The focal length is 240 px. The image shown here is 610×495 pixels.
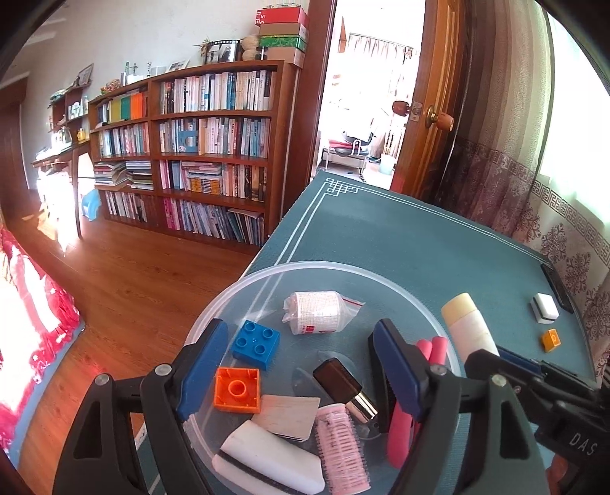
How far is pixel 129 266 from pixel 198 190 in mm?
653

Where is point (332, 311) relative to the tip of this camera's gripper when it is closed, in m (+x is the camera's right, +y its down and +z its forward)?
(0.026, 0.008, 0.059)

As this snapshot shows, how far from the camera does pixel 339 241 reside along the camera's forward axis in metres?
0.325

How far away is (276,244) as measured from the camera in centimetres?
30.8

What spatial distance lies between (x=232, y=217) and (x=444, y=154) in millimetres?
1179

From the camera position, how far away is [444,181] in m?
0.900

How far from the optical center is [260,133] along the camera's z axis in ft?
3.338

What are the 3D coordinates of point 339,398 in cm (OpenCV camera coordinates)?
(2.8, 10.0, 14.7)

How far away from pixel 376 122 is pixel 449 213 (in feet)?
12.135

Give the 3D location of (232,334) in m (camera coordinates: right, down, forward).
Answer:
(-0.059, 0.065, 0.192)

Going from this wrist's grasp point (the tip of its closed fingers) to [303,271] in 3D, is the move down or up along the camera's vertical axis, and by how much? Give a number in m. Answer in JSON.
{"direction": "up", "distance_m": 0.024}

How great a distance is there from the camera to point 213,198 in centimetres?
125.6

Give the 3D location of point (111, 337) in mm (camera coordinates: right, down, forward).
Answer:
(-897, 370, 798)

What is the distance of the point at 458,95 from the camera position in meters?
0.634

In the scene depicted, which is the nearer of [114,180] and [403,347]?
[403,347]

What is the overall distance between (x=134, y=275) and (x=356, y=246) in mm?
1325

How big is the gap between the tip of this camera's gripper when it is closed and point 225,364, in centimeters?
9.2

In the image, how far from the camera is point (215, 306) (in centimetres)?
18.0

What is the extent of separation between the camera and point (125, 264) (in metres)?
1.176

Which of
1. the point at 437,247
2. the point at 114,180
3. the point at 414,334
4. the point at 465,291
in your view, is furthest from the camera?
the point at 114,180

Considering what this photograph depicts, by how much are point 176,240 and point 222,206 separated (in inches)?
17.04

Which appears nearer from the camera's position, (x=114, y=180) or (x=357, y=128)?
(x=114, y=180)

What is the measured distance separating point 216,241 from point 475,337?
58.58 inches

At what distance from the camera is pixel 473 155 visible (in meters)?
0.639

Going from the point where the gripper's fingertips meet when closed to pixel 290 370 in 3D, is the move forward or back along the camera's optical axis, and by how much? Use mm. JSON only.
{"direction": "forward", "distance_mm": 48}

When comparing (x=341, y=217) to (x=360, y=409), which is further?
(x=341, y=217)

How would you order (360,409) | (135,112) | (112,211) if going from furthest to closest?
(112,211) > (135,112) > (360,409)
